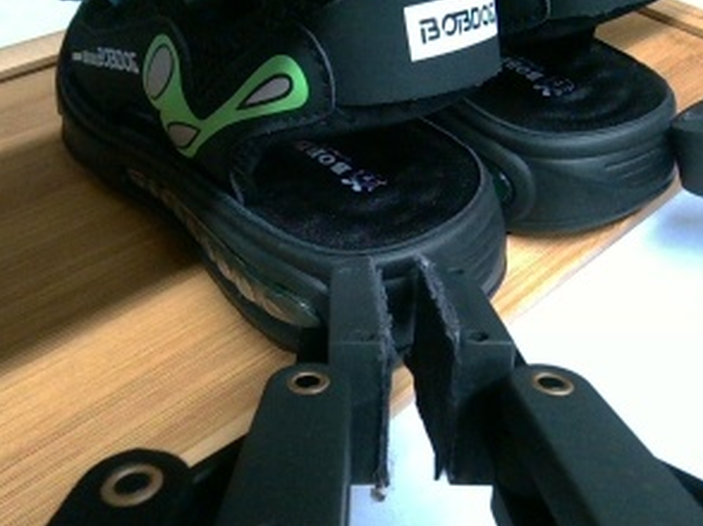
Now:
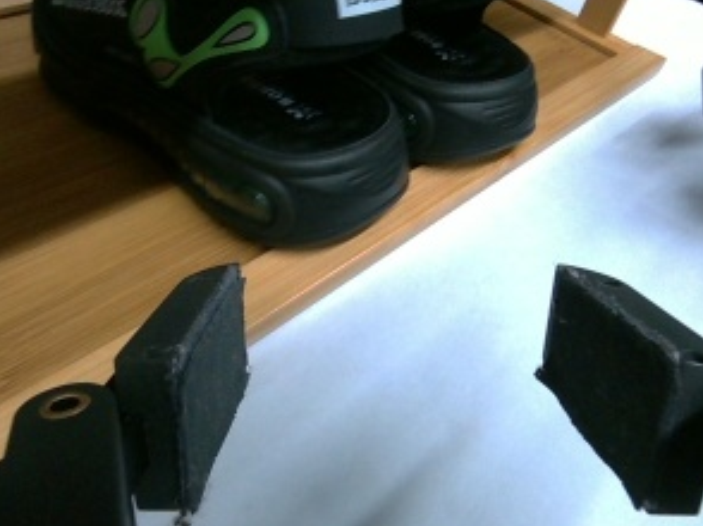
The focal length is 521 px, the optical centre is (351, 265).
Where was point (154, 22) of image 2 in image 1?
[168, 79]
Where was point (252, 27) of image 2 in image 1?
[287, 81]
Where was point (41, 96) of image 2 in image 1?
[64, 161]
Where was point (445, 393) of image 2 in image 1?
out of view
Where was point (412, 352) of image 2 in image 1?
hidden
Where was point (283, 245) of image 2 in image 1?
hidden
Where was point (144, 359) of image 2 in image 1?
on the gripper
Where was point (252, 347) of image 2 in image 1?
hidden
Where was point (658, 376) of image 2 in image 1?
on the gripper
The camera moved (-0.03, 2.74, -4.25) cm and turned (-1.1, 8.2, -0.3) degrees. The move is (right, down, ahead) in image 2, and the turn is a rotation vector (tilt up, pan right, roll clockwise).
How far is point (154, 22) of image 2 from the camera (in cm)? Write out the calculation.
Match in image 1: (168, 79)
Lens distortion: small
With the camera's turn undone = (168, 79) rotated by (1.1, -8.2, 0.3) degrees = (79, 54)
Shift in x = 79 - 154 = -75 px
Pixels from centre = 79 - 351 = -272 px
Depth = (focal length * move right - pixels from centre * move ahead) / shift = (521 * (-0.03) - (-272) * (-4.25)) / (-75) = (-15.63 - 1156) / (-75) = -1171.63 / (-75) = 15.6 cm
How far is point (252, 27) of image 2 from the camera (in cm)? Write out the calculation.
Match in image 1: (287, 81)
Lens distortion: small
With the camera's turn undone = (287, 81) rotated by (1.1, -8.2, 0.3) degrees = (210, 64)
Shift in x = 210 - 252 = -42 px
Pixels from centre = 210 - 351 = -141 px
Depth = (focal length * move right - pixels from centre * move ahead) / shift = (521 * (-0.03) - (-141) * (-4.25)) / (-42) = (-15.63 - 599.25) / (-42) = -614.88 / (-42) = 14.6 cm
